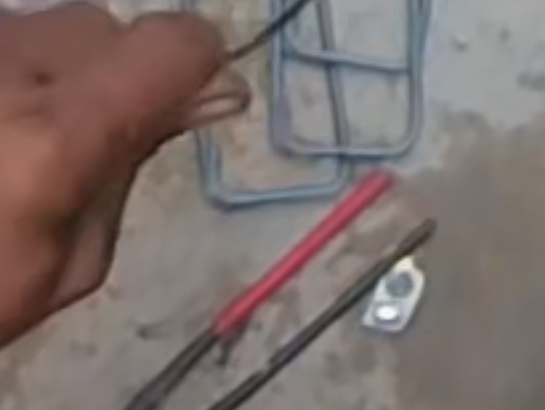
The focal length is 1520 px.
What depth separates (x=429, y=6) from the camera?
0.795 metres

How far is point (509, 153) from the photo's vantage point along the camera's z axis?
0.777 meters

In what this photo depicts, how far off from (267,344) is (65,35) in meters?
0.436

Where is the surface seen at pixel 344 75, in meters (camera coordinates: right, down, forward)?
(0.038, -0.067, 0.796)

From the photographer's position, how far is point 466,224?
0.770m

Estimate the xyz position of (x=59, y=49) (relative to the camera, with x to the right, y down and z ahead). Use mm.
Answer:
(-47, -34, 342)

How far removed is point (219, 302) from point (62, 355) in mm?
83

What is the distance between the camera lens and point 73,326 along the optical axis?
77.4cm

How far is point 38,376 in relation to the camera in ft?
2.528

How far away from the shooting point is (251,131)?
2.573 feet

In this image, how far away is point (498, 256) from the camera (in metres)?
0.766

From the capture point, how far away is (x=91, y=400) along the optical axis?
76.2 centimetres

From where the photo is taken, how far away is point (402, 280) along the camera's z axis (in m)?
0.762

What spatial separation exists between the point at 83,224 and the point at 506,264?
452mm

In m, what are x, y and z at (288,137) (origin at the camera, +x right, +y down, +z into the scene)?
(0.008, -0.035, 0.786)
